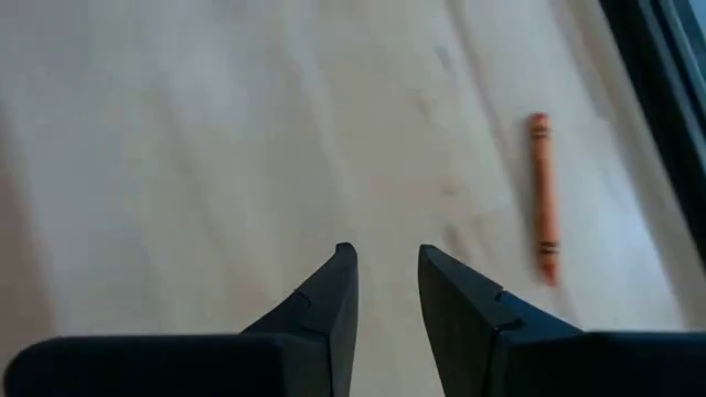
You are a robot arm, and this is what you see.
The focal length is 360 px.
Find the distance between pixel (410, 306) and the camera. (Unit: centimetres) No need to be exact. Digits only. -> 17
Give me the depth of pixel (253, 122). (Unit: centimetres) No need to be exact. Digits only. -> 17
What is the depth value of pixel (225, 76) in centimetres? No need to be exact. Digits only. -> 17
